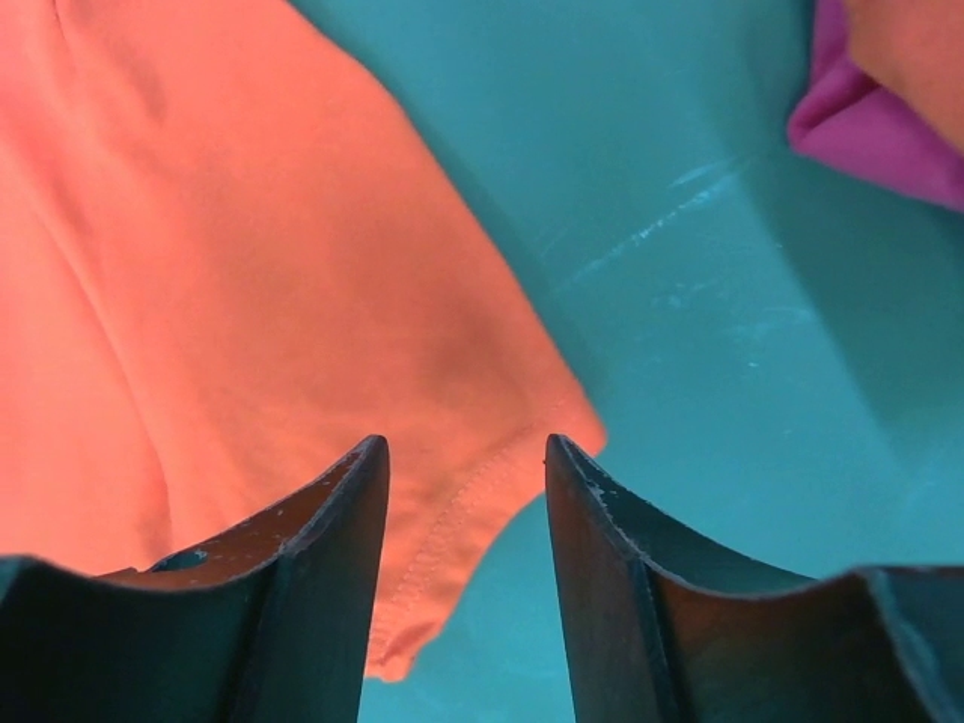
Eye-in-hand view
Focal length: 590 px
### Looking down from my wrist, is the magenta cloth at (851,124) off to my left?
No.

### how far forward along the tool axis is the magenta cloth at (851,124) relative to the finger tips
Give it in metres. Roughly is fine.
Approx. 0.06 m.

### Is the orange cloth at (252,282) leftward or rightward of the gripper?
Left.

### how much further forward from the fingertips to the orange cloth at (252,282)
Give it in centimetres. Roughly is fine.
Approx. 6 cm.

